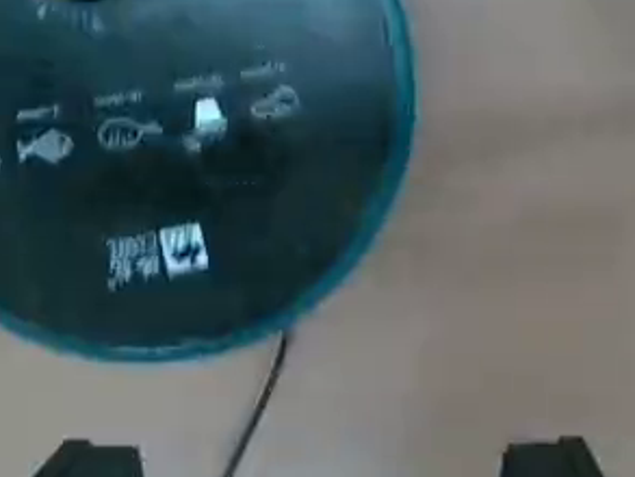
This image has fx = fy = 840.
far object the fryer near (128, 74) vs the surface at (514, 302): the surface at (514, 302)
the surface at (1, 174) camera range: 32 centimetres
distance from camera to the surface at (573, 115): 55 centimetres
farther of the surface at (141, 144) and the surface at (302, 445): the surface at (302, 445)
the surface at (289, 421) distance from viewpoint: 63 centimetres
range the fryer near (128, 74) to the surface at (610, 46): 35 centimetres
